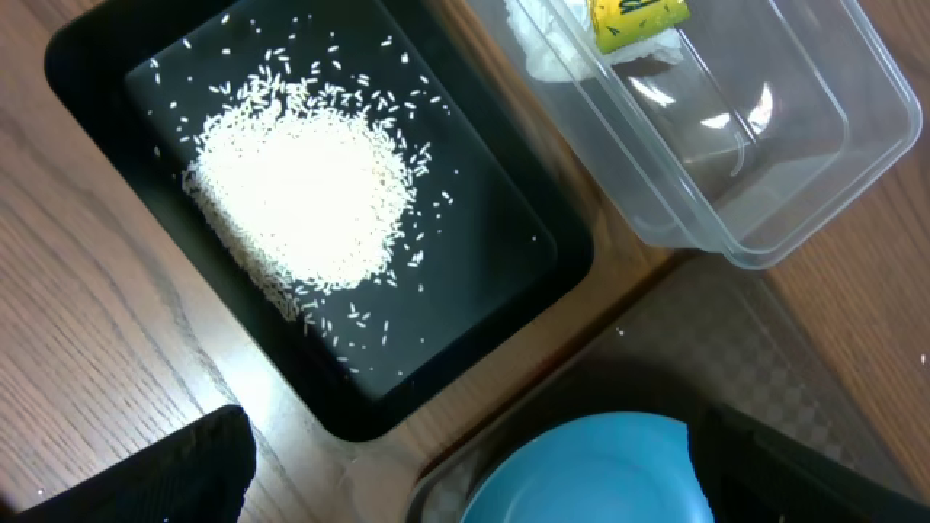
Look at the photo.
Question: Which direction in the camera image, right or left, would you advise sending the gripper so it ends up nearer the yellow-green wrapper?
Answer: Right.

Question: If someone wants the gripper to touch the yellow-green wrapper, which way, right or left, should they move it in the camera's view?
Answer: Right.

